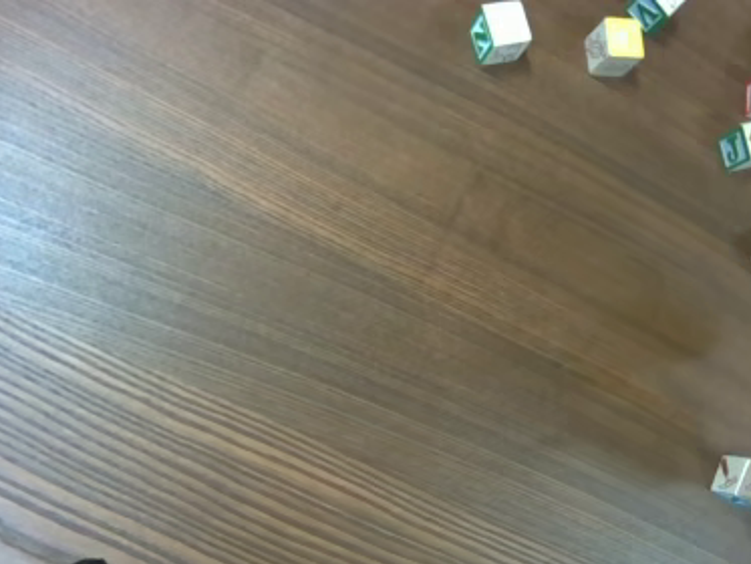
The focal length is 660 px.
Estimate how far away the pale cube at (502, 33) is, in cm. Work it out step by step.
True size ≈ 4.1 cm
Edge pixels: (472, 33), (530, 33)
Size in the image = 530 - 472 = 58 px
Distance = focal length × true size / size in the image = 660 × 4.1 / 58 = 46.7 cm
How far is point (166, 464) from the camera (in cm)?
39.8
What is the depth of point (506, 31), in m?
0.45
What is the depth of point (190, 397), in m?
0.40
